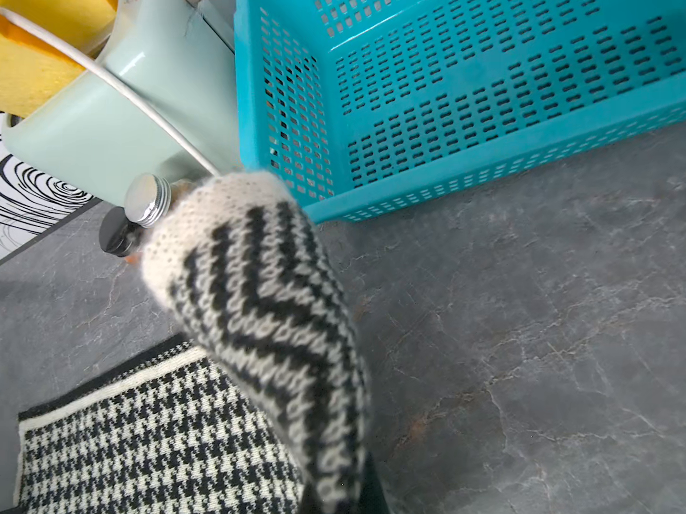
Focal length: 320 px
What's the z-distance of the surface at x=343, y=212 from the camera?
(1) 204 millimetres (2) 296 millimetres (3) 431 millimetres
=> 1
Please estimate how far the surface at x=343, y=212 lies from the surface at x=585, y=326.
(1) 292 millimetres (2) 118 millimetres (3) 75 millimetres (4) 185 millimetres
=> 4
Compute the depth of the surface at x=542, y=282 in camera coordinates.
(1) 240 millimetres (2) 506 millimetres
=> 1
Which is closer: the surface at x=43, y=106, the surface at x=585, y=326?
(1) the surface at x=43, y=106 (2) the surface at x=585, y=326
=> 2
